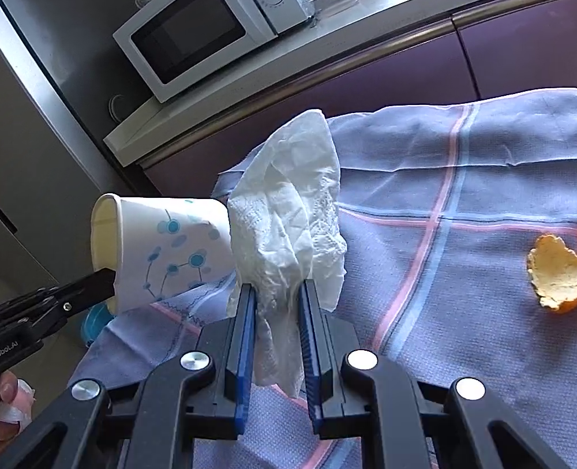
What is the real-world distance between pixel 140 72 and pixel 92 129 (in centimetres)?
21.7

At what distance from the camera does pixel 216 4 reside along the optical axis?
658 millimetres

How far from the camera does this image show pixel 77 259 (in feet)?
2.934

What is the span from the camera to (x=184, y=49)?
2.476 ft

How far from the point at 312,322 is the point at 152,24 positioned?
0.882 m

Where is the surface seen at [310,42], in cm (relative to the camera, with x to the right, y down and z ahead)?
(4.0, -31.9, 53.2)

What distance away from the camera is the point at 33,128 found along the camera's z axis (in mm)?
610

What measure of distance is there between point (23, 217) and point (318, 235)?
3.369 ft

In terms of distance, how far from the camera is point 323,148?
5.84 inches

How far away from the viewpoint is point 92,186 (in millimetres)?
698

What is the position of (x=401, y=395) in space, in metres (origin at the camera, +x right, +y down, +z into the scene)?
(0.024, 0.035, 0.068)

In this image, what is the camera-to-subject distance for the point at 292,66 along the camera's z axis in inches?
22.22

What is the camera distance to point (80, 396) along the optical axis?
0.207ft

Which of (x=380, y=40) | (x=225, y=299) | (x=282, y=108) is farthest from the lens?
(x=282, y=108)

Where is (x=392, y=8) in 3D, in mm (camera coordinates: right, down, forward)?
(171, -358, 468)

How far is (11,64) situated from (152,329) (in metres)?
0.671

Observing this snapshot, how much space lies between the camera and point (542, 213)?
0.614ft

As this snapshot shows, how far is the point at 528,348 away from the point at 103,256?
0.262 metres

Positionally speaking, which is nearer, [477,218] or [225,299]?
[477,218]

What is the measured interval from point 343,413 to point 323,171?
4.04 inches

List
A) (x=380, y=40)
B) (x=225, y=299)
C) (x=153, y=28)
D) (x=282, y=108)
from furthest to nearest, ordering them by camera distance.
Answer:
(x=153, y=28) → (x=282, y=108) → (x=380, y=40) → (x=225, y=299)

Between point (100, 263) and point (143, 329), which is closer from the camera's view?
point (100, 263)

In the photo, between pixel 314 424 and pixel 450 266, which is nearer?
pixel 314 424
